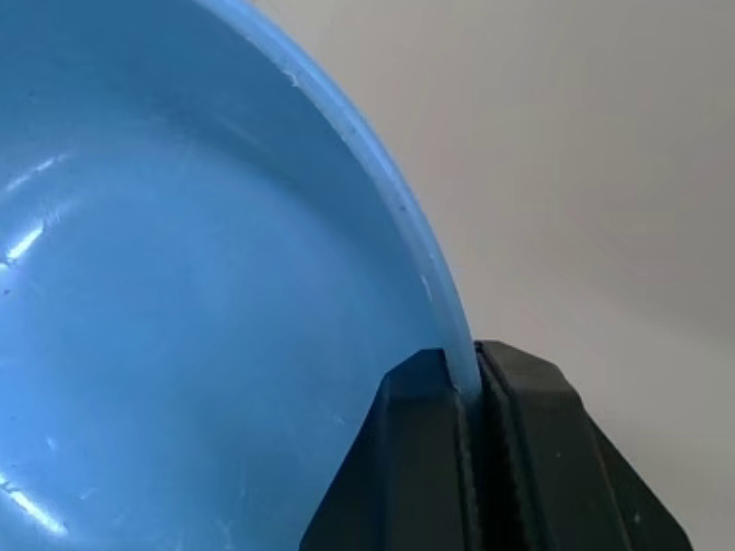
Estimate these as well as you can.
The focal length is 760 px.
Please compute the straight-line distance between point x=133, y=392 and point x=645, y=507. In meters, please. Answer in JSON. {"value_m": 0.100}
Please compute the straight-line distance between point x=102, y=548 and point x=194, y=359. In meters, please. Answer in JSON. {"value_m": 0.043}
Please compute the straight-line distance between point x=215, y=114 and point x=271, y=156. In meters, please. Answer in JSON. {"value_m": 0.010}
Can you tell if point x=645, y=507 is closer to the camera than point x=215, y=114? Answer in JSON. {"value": true}
